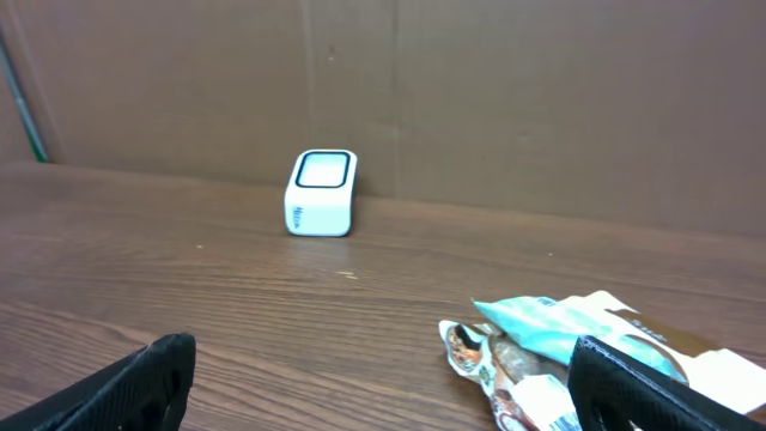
tool tip to the brown label near x=687, y=343 (mm) ... 370
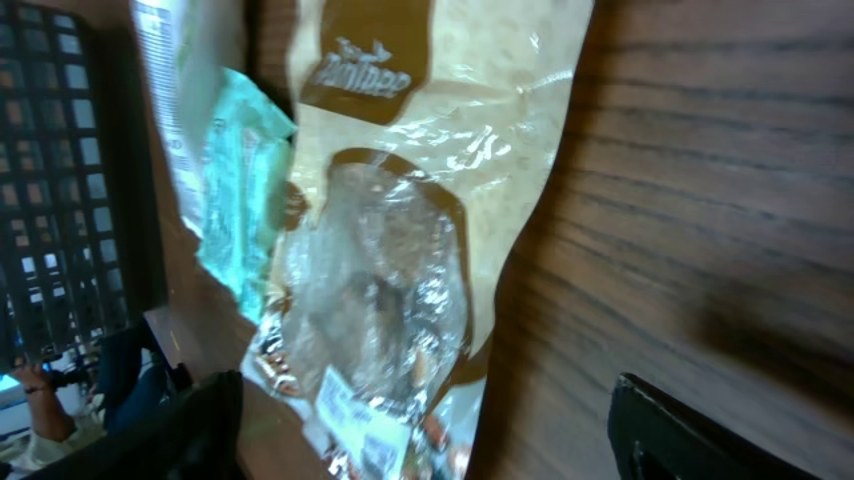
tool tip to the brown label near x=366, y=78 (mm) ... 99
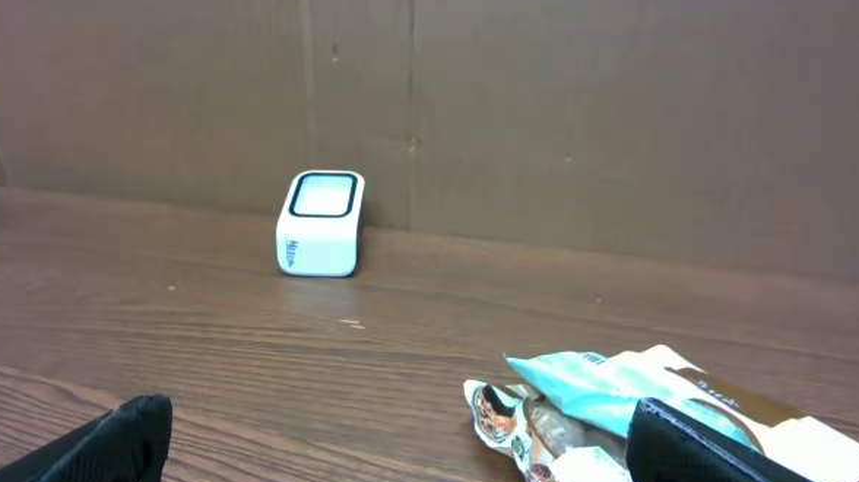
tool tip to the brown label near x=758, y=406 (mm) ... 370
